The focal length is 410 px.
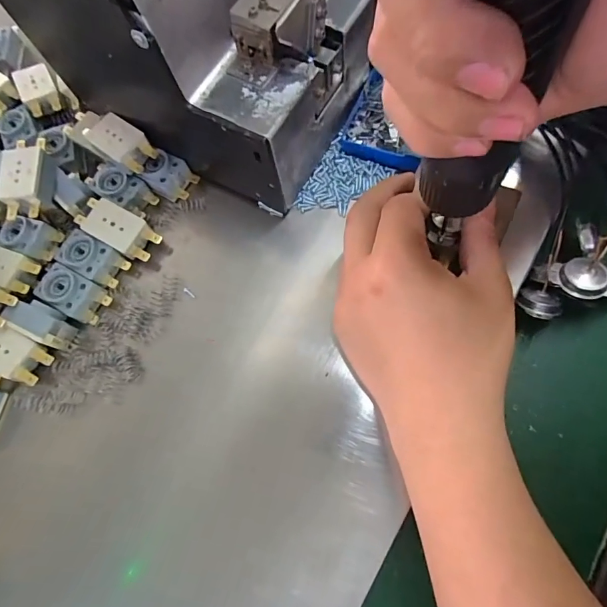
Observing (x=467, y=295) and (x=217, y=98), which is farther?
(x=217, y=98)

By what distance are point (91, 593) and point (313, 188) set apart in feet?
1.23

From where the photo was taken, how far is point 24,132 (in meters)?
0.32

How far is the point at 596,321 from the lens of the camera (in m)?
0.27

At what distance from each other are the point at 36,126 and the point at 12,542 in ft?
1.03

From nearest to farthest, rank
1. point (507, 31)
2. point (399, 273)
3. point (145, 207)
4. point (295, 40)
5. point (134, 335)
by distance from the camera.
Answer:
point (507, 31) → point (399, 273) → point (295, 40) → point (134, 335) → point (145, 207)

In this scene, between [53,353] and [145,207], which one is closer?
[53,353]

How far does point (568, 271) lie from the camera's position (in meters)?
0.25

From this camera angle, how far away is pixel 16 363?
0.26m

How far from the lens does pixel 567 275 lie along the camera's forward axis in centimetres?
24.5

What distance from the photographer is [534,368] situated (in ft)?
0.86

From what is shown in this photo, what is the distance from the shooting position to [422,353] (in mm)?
186

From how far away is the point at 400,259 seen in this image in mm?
190

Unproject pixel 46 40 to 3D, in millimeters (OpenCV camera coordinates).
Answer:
(-176, -181, 281)

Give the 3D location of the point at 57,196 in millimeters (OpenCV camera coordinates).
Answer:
(-174, -76, 289)

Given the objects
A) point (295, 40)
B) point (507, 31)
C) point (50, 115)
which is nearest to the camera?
point (507, 31)

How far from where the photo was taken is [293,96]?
22.4cm

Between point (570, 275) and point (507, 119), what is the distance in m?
0.17

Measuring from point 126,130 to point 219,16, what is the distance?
0.10 meters

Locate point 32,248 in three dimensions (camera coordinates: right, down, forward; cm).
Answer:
(-18.7, -3.8, 28.3)

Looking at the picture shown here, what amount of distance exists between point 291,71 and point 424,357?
0.17 metres

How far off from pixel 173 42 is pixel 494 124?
16.9 centimetres

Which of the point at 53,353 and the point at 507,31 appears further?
the point at 53,353
